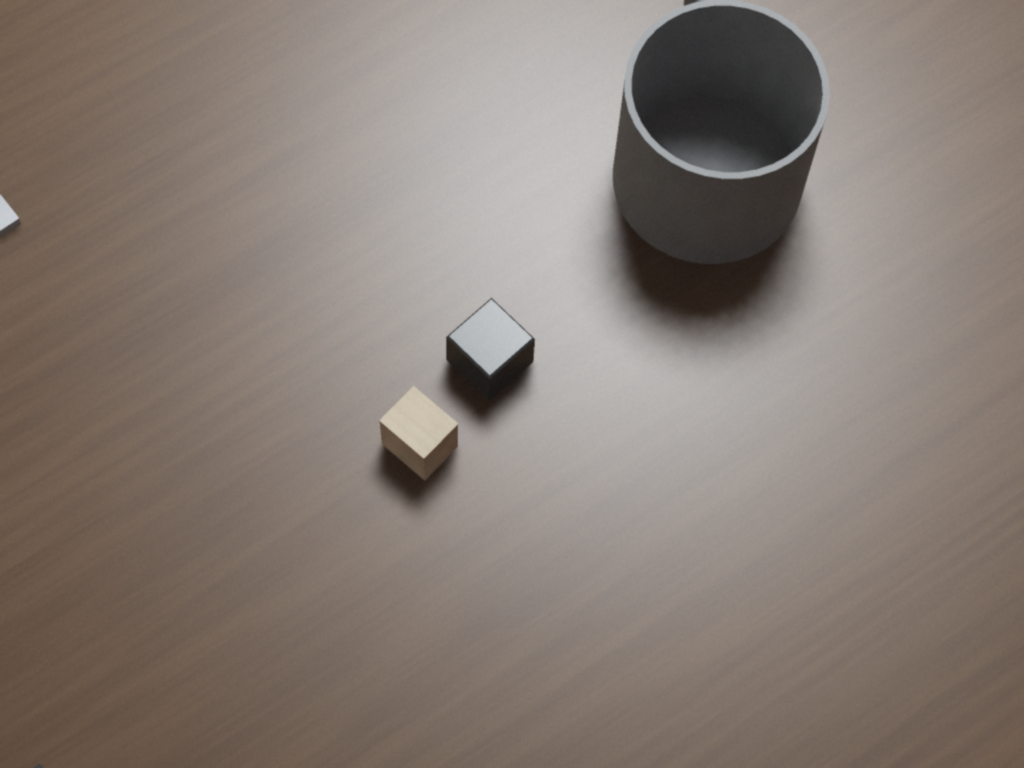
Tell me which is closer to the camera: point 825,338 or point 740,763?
point 740,763

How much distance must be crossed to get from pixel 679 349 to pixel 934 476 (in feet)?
0.413

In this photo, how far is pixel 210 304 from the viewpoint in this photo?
100.7cm

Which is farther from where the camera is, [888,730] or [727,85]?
[727,85]

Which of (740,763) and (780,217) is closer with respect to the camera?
(740,763)

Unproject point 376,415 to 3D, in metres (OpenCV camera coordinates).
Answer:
(-0.060, 0.014, 0.988)

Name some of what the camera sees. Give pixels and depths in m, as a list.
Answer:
- block (419,433): 0.956 m

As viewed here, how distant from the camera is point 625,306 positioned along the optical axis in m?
1.011

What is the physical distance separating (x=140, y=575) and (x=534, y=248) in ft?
0.760

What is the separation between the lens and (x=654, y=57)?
0.995m

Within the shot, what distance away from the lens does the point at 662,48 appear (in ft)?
3.260

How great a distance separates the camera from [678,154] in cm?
103.7

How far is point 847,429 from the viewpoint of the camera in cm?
99.0

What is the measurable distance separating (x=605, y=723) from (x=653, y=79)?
29.3 cm

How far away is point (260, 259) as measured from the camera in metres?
1.016

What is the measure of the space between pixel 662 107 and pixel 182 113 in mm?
225

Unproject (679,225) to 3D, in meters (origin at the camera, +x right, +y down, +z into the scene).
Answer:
(0.074, -0.070, 0.992)

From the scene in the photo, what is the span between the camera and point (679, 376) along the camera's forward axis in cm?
99.8
